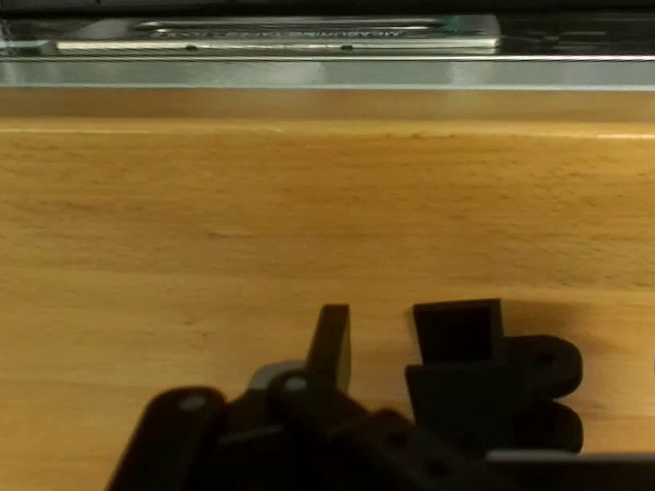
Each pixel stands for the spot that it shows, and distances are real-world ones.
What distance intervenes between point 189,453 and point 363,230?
111 millimetres

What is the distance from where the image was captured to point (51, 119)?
201 mm

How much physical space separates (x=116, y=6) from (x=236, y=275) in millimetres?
246

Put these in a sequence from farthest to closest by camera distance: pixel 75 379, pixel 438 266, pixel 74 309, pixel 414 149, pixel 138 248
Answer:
1. pixel 75 379
2. pixel 74 309
3. pixel 138 248
4. pixel 438 266
5. pixel 414 149

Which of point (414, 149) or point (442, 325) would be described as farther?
point (442, 325)

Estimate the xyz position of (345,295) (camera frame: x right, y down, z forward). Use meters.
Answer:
(0.007, 0.018, 0.212)

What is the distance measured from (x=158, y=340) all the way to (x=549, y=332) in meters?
0.152

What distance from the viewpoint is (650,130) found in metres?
0.161

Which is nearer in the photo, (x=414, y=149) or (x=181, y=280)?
(x=414, y=149)

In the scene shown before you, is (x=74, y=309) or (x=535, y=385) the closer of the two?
(x=535, y=385)

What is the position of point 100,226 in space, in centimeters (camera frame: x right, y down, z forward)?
(-7.9, -0.7, 21.6)

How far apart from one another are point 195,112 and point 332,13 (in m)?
0.181

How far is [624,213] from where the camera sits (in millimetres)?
173

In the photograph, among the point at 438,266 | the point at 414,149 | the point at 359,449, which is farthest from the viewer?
the point at 438,266

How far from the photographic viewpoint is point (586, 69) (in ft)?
0.688

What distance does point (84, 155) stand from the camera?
0.202m

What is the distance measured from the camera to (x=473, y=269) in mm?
195

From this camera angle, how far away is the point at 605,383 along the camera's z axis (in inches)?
8.28

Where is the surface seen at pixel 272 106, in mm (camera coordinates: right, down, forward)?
(-18, -46, 198)

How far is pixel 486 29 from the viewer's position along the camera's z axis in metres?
0.257

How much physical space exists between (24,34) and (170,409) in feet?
0.937

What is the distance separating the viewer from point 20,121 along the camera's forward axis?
0.664ft
